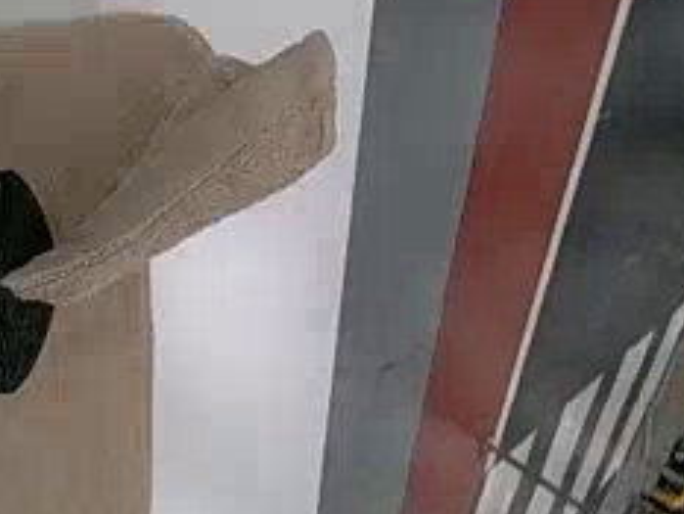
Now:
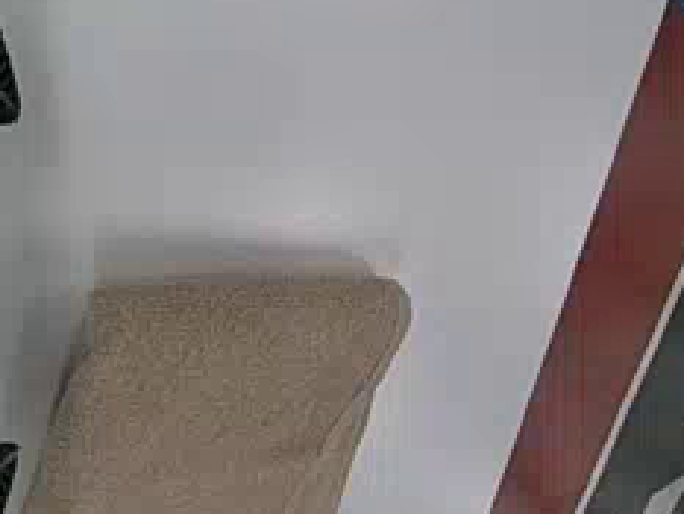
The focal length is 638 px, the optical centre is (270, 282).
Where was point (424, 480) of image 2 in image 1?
[244, 409]
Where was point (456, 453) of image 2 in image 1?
[273, 382]
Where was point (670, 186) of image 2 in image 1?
[548, 112]
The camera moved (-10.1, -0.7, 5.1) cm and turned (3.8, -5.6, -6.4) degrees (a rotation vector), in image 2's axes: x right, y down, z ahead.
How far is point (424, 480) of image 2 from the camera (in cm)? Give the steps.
In image 1: (244, 409)
Lens distortion: small
Without the rotation = (244, 409) rotated by (-3.8, 5.6, 6.4) degrees = (290, 453)
Parallax in x = 290 - 424 = -134 px
Pixels from centre = 290 - 270 = 20 px
Depth = (focal length * move right - pixels from centre * move ahead) / parallax = (638 * (-10.1) - 20 * 5.1) / (-134) = (-6443.8 - 102) / (-134) = -6545.8 / (-134) = 48.8 cm
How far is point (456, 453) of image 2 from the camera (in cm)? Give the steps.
In image 1: (273, 382)
Lens distortion: small
Without the rotation = (273, 382) rotated by (-3.8, 5.6, 6.4) degrees = (322, 430)
Parallax in x = 322 - 456 = -134 px
Pixels from centre = 322 - 270 = 52 px
Depth = (focal length * move right - pixels from centre * move ahead) / parallax = (638 * (-10.1) - 52 * 5.1) / (-134) = (-6443.8 - 265.2) / (-134) = -6709 / (-134) = 50.1 cm
